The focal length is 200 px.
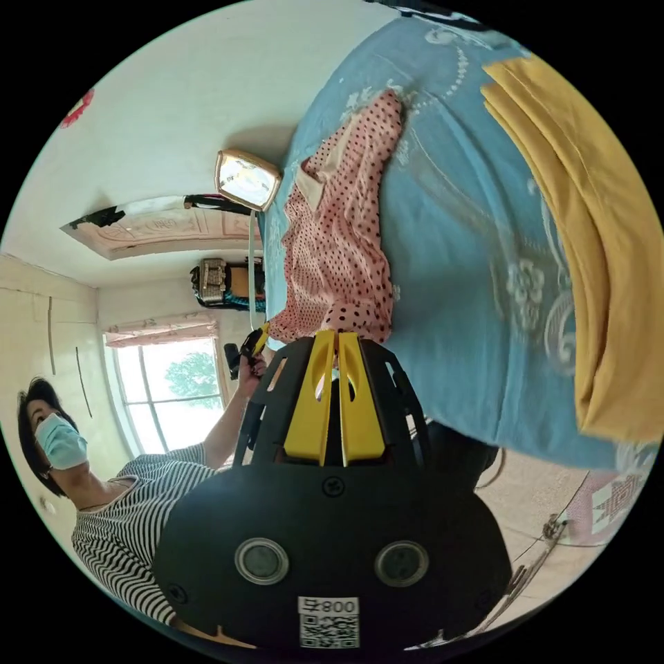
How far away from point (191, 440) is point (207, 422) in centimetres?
56.8

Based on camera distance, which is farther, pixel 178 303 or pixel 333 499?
pixel 178 303

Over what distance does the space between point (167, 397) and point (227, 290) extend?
2.562 metres

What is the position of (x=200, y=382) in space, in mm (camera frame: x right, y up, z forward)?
(-2643, -830, 3234)

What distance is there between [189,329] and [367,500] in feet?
13.087

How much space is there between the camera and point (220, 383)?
326.5 centimetres

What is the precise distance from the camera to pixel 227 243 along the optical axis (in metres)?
2.178

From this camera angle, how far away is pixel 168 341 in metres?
2.749

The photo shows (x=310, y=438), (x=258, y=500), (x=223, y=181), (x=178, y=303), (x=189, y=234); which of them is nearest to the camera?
(x=258, y=500)

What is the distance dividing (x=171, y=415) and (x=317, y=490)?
4.673m

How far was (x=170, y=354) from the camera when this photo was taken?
291.8 centimetres

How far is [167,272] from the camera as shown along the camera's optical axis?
2405 millimetres

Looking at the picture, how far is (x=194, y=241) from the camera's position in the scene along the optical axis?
6.428ft

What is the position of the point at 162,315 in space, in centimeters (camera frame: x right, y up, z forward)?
(-309.5, 44.9, 267.8)

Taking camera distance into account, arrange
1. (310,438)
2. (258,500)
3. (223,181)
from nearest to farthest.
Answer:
(258,500) < (310,438) < (223,181)

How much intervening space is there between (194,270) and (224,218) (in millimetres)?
1175

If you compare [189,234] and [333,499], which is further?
[189,234]

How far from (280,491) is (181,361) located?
4.193 metres

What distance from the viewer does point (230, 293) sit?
104.21 inches

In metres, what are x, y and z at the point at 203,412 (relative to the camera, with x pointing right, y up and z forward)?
(-2.697, -1.467, 3.283)

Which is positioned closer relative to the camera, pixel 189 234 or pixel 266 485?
pixel 266 485

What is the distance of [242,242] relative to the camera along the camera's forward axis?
88.58 inches

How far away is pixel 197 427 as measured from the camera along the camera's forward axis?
126.62 inches
